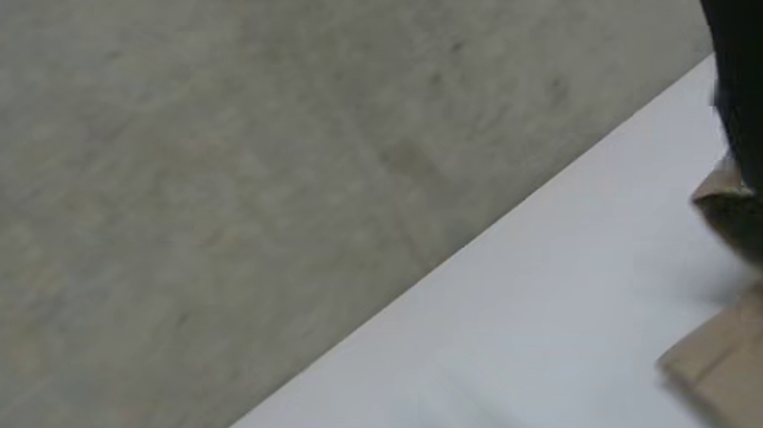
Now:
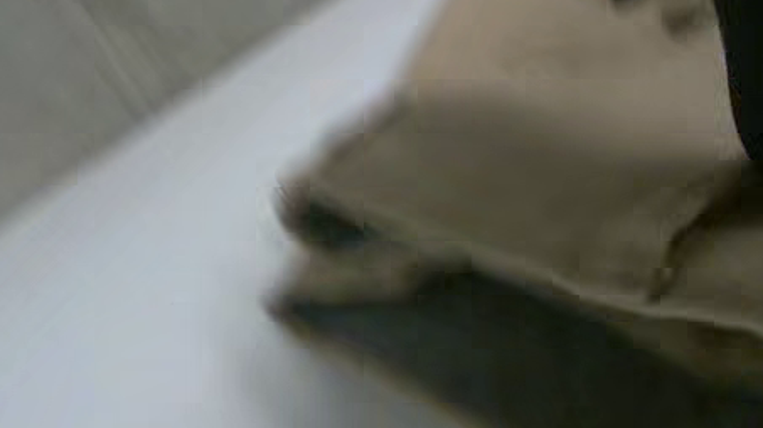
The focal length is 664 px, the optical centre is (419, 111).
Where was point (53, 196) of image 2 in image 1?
[353, 339]
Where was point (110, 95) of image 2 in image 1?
[402, 243]
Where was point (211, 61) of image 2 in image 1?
[487, 209]
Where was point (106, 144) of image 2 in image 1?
[398, 290]
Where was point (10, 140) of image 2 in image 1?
[321, 286]
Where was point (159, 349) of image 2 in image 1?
out of view
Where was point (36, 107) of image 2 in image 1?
[342, 255]
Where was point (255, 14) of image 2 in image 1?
[525, 163]
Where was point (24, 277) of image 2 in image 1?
[351, 424]
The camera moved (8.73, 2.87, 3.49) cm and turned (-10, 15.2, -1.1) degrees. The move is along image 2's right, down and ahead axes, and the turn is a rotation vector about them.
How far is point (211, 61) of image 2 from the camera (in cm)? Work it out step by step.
Match in image 1: (487, 209)
Lens distortion: small
With the camera's turn undone = (487, 209) rotated by (10, -15.2, 1.1) degrees = (309, 92)
Disparity in x = 309 − 211 = 98 px
Pixels from centre = 309 − 419 = -110 px
Depth = (focal length × move right − pixels from centre × move ahead) ÷ disparity = (664 × 8.73 − (-110) × 3.49) ÷ 98 = (5796.72 − (-383.9)) ÷ 98 = 6180.62 ÷ 98 = 63.1 cm
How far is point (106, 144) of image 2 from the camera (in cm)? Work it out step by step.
Match in image 1: (398, 290)
Lens distortion: small
With the camera's turn undone = (398, 290) rotated by (10, -15.2, 1.1) degrees = (217, 173)
Disparity in x = 217 − 106 = 111 px
Pixels from centre = 217 − 419 = -202 px
Depth = (focal length × move right − pixels from centre × move ahead) ÷ disparity = (664 × 8.73 − (-202) × 3.49) ÷ 111 = (5796.72 − (-704.98)) ÷ 111 = 6501.7 ÷ 111 = 58.6 cm
